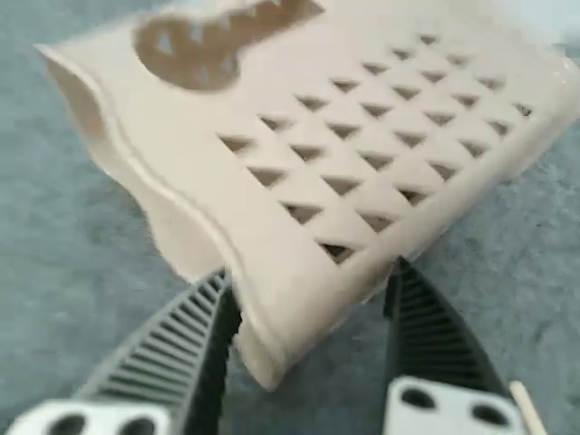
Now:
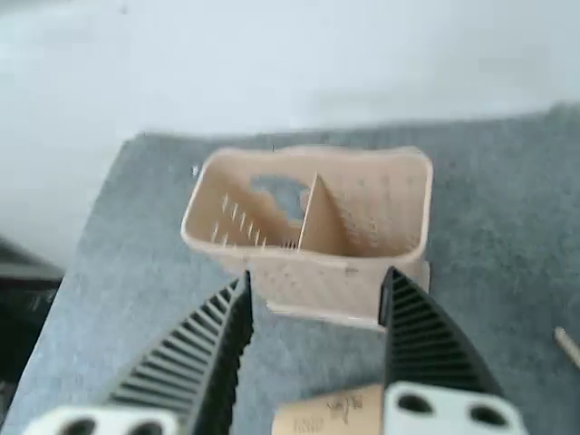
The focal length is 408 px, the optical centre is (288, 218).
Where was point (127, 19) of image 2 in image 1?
out of view
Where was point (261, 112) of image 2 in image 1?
out of view
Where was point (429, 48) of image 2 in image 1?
out of view
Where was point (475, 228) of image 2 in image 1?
hidden
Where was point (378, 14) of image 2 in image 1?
out of view
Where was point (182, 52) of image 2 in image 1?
out of view
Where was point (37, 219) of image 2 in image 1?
out of view
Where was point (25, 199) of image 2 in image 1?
out of view
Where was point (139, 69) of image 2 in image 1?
out of view
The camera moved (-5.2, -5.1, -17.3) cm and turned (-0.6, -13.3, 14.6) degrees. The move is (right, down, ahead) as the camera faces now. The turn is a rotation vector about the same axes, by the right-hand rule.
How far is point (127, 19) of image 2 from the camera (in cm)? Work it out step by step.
In image 1: out of view, so can't triangulate
Depth ≈ 39.9 cm
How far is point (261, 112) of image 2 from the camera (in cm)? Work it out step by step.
In image 1: out of view, so can't triangulate
Depth ≈ 48.4 cm
